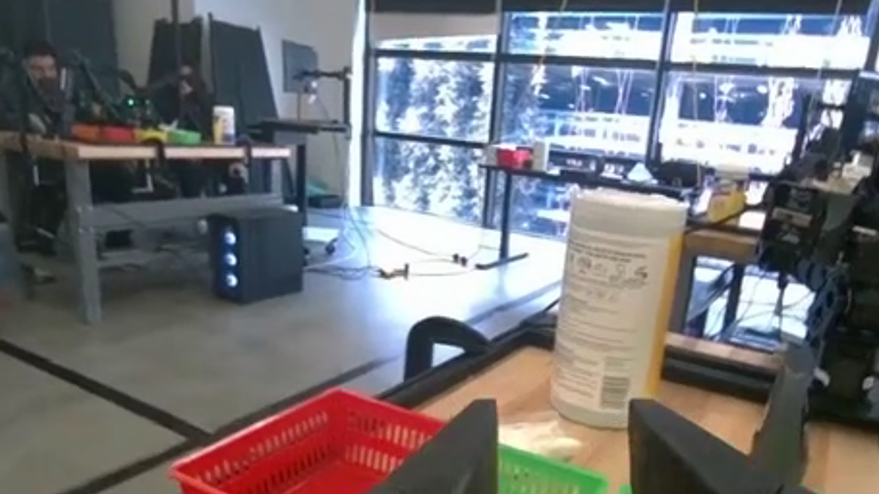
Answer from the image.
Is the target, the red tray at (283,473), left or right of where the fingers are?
My answer: left.
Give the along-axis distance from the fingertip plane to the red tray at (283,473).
I'd say 283 mm.
